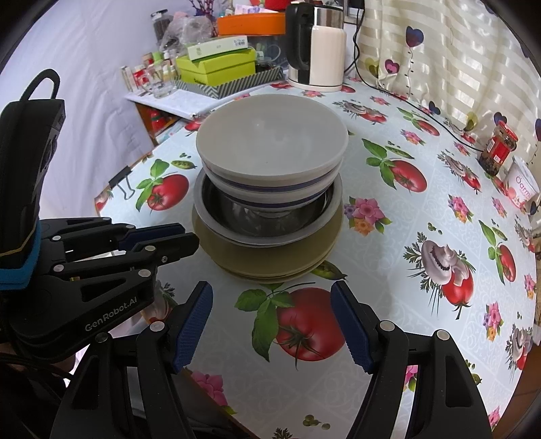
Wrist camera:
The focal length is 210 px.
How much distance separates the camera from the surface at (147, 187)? 10.7 inches.
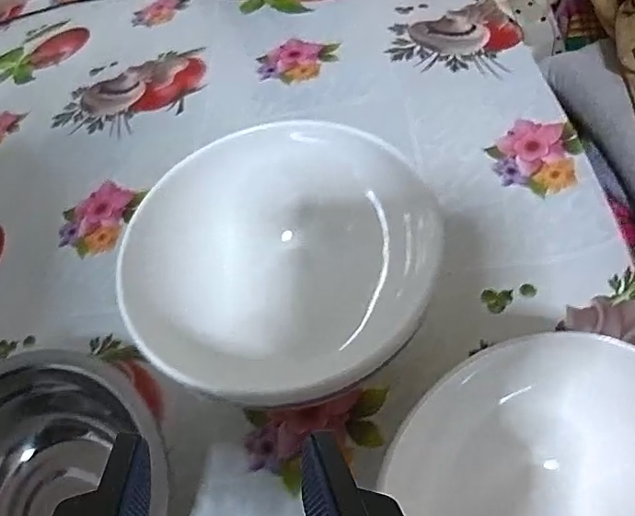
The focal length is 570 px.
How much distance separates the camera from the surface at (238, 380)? 6.4 inches.
